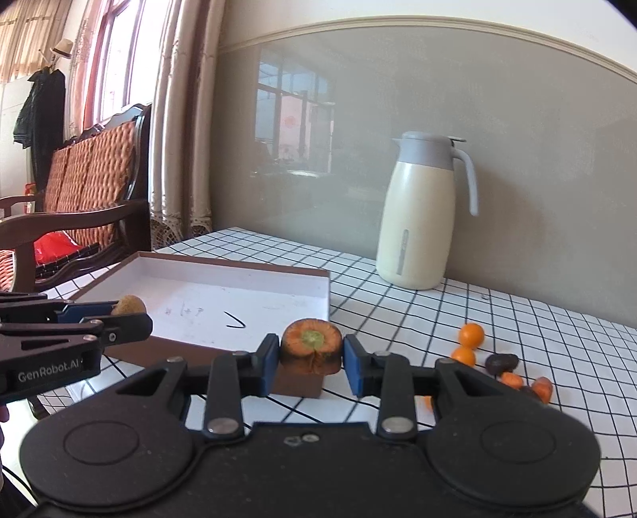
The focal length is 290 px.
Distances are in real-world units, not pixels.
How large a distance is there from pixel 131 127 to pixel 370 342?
1015 mm

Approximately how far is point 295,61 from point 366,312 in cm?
63.4

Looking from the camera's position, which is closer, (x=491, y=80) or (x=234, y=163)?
(x=491, y=80)

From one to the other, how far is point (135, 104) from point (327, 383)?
121.4 centimetres

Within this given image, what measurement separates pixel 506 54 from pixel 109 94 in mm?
2246

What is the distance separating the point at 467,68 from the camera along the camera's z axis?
1.446 ft

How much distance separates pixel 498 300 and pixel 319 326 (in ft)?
1.621

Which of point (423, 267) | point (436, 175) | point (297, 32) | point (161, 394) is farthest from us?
point (297, 32)

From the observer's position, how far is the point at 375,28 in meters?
0.500

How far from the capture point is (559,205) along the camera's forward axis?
42.8 cm

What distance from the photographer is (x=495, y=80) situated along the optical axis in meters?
0.420

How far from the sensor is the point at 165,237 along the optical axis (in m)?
0.790

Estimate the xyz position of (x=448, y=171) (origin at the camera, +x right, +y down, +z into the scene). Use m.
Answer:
(0.231, -0.167, 0.443)

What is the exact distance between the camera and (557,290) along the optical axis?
46.8 cm

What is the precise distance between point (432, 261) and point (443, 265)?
34mm

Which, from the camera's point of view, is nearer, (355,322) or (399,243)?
(355,322)

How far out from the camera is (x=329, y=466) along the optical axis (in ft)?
0.151

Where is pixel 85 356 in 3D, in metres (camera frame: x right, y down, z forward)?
(-0.103, 0.039, 0.102)

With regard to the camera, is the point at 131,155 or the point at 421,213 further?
the point at 131,155

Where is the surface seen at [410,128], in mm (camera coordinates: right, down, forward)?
(208, -298, 546)

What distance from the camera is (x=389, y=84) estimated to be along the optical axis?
535 millimetres

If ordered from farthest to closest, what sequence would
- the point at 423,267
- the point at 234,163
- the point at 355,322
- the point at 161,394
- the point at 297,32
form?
the point at 234,163
the point at 297,32
the point at 423,267
the point at 355,322
the point at 161,394

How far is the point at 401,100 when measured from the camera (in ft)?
1.759
